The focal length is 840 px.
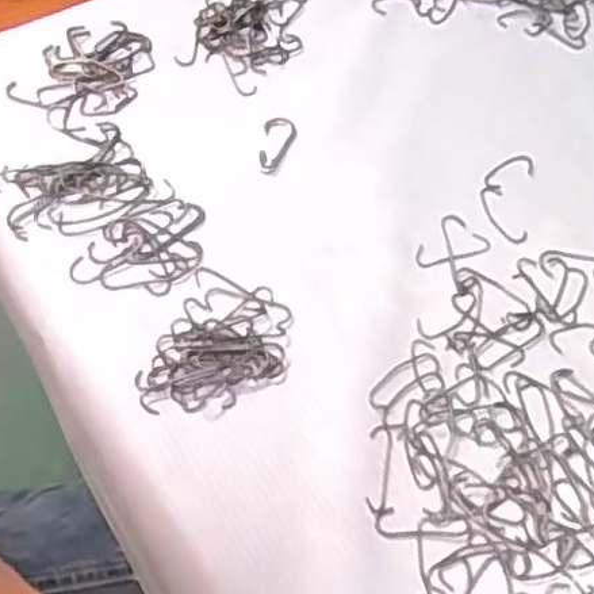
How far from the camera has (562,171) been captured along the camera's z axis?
18.38 inches

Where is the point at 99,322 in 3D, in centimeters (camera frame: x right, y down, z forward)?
(-9.4, 1.2, 39.7)

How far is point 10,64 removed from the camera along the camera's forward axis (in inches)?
17.94

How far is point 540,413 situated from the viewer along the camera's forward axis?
0.404m

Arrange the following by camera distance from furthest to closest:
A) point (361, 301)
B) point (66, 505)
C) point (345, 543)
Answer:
1. point (66, 505)
2. point (361, 301)
3. point (345, 543)

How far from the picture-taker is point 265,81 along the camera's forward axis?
0.475m

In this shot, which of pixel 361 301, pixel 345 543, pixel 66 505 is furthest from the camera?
pixel 66 505

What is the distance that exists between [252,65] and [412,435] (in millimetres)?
228

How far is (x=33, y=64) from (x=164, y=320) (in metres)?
0.173

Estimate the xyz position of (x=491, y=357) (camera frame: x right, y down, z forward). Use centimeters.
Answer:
(9.4, 2.9, 41.4)

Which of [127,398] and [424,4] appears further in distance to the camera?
[424,4]

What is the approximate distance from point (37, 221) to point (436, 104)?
231 mm

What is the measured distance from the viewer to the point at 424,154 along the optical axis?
1.508ft

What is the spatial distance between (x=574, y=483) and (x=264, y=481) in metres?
0.140

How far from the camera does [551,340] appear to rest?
1.379 feet

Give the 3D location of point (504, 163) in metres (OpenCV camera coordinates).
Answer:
(0.114, -0.074, 0.465)

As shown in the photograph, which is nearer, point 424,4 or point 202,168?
point 202,168

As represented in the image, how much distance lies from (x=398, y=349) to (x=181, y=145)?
155 mm

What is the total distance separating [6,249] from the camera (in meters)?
0.412

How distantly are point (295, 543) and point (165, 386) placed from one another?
8.9 cm

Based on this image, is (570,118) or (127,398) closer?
(127,398)

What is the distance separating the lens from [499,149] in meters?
0.468

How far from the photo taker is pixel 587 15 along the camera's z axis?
521 millimetres
